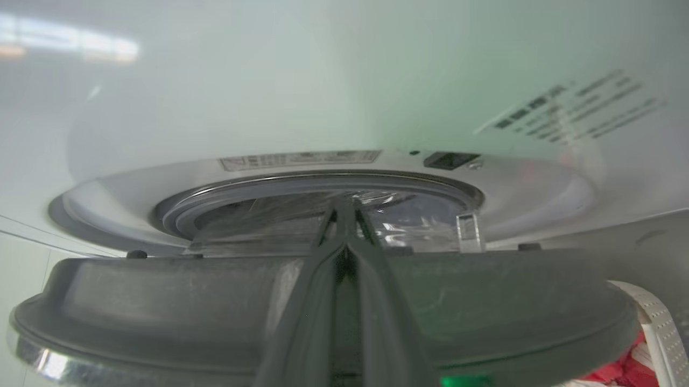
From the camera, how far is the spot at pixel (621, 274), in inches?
Depth: 15.8 inches.
